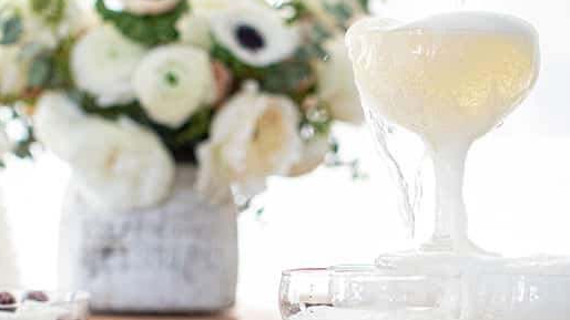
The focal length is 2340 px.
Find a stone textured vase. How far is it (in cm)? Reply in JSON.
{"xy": [152, 253], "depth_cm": 175.9}
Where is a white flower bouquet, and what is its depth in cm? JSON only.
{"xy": [155, 74], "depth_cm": 167.5}
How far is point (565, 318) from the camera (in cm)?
119.0
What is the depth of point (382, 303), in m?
1.184
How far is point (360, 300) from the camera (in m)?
1.185
